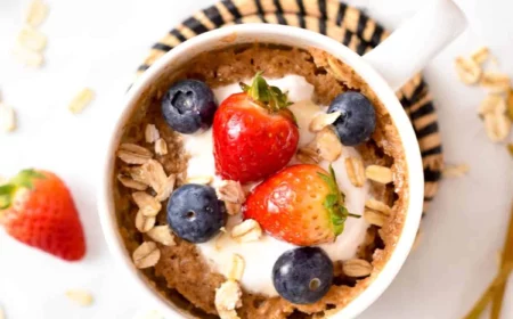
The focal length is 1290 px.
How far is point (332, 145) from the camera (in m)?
0.375
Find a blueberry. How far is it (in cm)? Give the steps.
Pixel: (302, 275)
Endpoints: (275, 285), (332, 264)
Apparent size = √((332 - 275)² + (285 - 264)²) = 61 px
Real size ≈ 1.7 cm
Depth = focal length × real size / apparent size = 1290 × 1.7 / 61 = 36.0 cm
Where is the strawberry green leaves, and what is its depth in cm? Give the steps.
Pixel: (335, 203)
Endpoints: (330, 165), (341, 232)
Apparent size = √((341 - 330)² + (232 - 165)²) = 68 px
Real size ≈ 1.9 cm
Depth = focal length × real size / apparent size = 1290 × 1.9 / 68 = 36.0 cm
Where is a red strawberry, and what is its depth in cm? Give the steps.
Pixel: (299, 205)
Endpoints: (246, 201), (357, 215)
Apparent size = √((357 - 246)² + (215 - 201)²) = 112 px
Real size ≈ 3.1 cm
Depth = focal length × real size / apparent size = 1290 × 3.1 / 112 = 35.7 cm
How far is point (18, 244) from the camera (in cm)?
43.8
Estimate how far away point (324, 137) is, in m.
0.375
